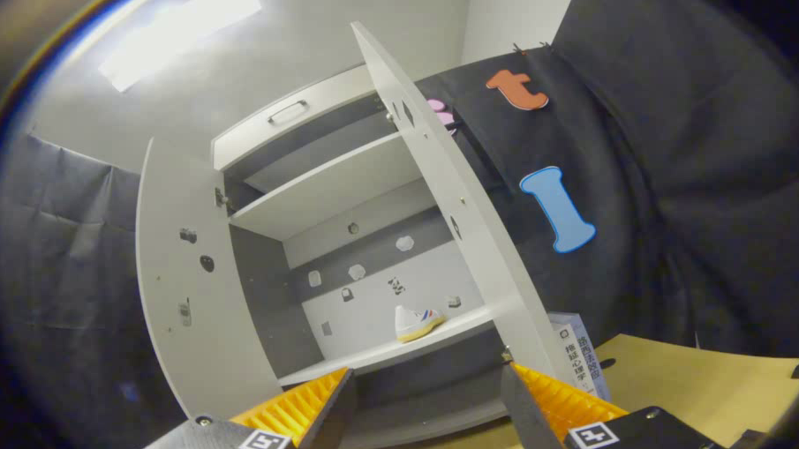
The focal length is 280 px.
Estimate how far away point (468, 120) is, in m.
0.952
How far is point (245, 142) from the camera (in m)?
0.597
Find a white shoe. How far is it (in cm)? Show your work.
Pixel: (417, 324)
Edge pixels: (395, 323), (439, 323)
Size in pixels = 439 − 395 = 44 px
Actual size ≈ 8.6 cm
Distance = focal length × actual size / size in pixels = 280 × 8.6 / 44 = 54.7 cm
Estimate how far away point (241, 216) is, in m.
0.607
